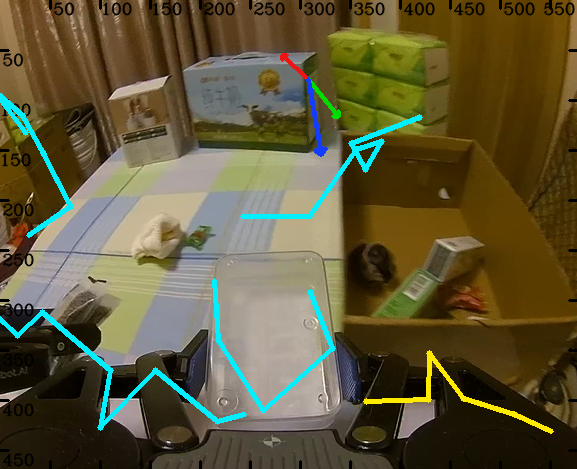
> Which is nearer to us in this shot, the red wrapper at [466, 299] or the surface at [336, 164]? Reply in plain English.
The red wrapper at [466, 299] is nearer.
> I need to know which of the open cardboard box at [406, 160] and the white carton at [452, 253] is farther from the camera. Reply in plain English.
I think the open cardboard box.
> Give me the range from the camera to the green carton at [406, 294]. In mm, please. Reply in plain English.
327 millimeters or so.
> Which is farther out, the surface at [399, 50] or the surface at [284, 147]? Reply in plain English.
The surface at [284, 147] sits farther back.
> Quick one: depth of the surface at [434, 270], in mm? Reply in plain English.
339 millimeters, roughly.
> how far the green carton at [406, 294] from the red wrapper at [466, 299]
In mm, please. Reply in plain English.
103 millimeters
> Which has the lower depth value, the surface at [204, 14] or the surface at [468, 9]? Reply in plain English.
That's the surface at [468, 9].
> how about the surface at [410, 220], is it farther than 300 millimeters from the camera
Yep
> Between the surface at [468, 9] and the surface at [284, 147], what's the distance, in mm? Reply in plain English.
The distance is about 576 millimeters.
